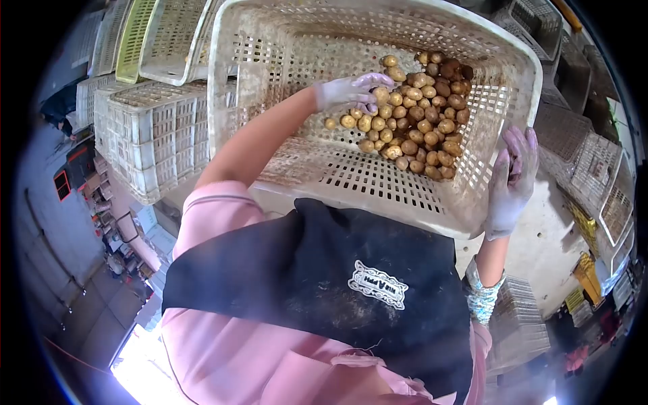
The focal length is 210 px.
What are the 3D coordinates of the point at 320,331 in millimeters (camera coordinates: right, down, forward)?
(-11, 94, 143)

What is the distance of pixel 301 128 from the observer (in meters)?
0.558

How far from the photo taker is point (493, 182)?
8.79 inches

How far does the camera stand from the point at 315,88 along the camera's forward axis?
324 mm

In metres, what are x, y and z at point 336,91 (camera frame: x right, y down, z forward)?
(0.004, -0.210, 0.321)

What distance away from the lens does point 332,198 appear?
341mm

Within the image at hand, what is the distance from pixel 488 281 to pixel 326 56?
61.7 cm

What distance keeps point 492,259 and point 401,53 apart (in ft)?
1.612

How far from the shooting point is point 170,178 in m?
0.478

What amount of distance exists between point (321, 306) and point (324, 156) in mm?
384

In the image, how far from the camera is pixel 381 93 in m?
0.343

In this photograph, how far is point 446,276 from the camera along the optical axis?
8.87 inches

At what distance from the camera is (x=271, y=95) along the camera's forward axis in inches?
17.92

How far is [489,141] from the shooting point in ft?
0.958

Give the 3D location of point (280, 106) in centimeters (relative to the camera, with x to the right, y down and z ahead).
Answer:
(-9.0, -17.6, 30.7)

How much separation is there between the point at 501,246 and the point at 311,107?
0.403 m

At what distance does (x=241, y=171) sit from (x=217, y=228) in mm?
140
